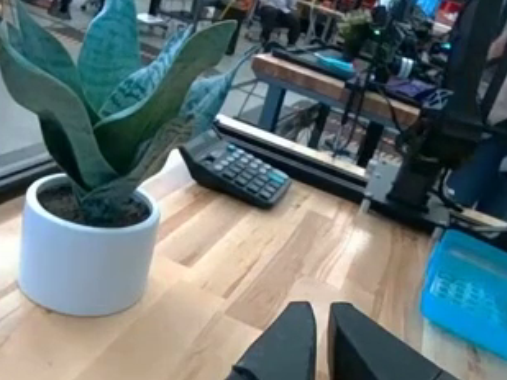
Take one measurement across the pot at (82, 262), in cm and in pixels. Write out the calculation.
Physical size ≈ 9.3 cm
Edge pixels: (21, 235), (150, 261)
Size in the image = √((150 − 21)² + (261 − 235)²) = 132 px
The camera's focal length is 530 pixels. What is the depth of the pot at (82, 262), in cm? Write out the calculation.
Depth = focal length × physical size ÷ size in the image = 530 × 9.3 ÷ 132 = 37.3 cm
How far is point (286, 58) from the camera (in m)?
1.914
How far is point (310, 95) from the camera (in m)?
1.815
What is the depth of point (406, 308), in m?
0.550
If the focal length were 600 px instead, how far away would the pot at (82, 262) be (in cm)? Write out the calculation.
Depth = focal length × physical size ÷ size in the image = 600 × 9.3 ÷ 132 = 42.3 cm
